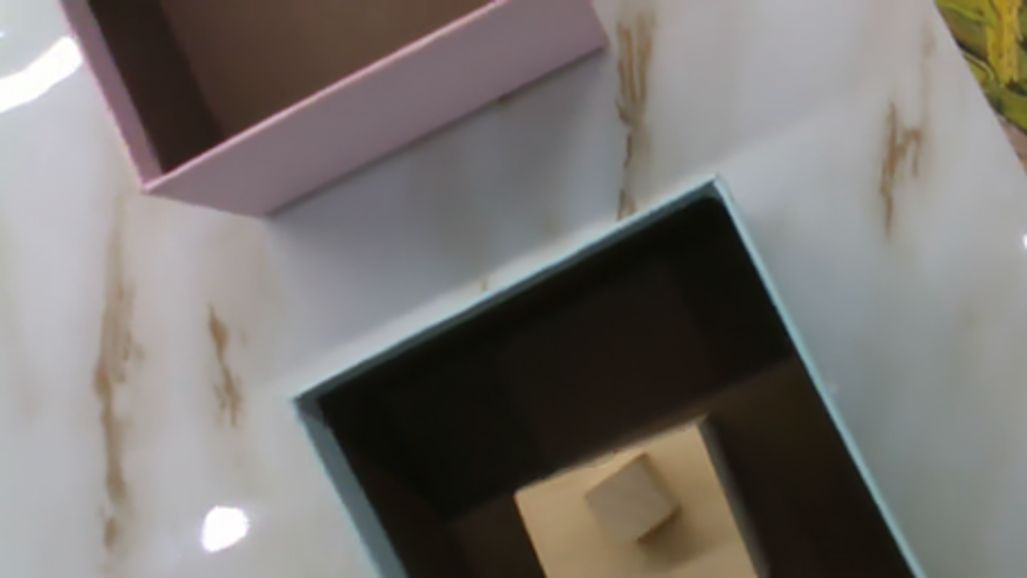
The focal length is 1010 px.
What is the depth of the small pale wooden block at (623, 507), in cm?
28.1
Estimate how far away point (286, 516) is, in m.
0.377
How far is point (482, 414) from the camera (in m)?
0.364
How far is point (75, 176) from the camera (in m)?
0.378
